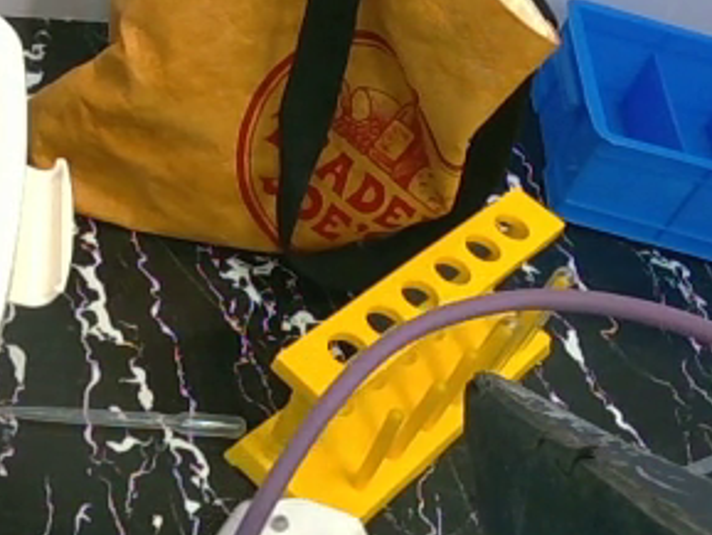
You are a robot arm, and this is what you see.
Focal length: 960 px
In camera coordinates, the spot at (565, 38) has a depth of 82.7 cm.
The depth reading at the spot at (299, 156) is 55.8 cm.
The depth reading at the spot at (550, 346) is 67.2 cm.
